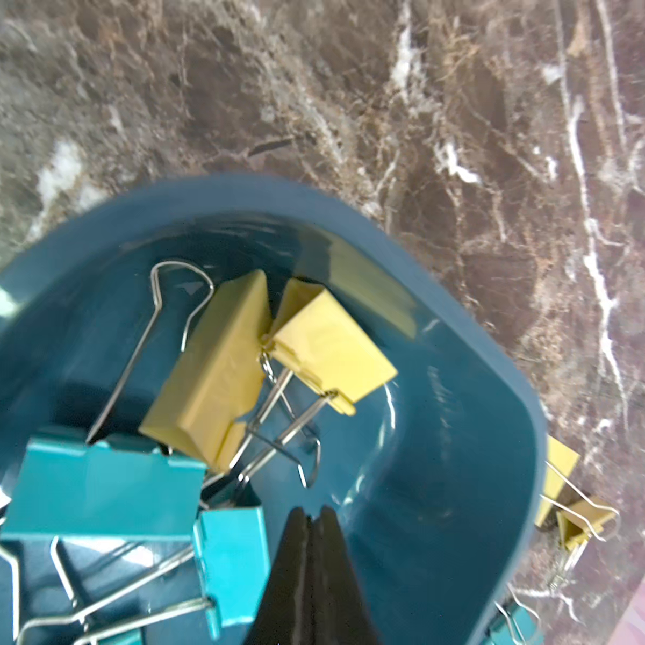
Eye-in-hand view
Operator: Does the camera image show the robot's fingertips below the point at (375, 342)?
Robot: Yep
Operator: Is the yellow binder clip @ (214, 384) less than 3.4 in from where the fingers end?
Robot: Yep
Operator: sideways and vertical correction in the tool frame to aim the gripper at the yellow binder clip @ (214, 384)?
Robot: 1.1 in to the left, 1.1 in up
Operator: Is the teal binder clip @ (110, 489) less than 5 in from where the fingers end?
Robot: Yep
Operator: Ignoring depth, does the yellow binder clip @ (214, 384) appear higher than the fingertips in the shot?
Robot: Yep
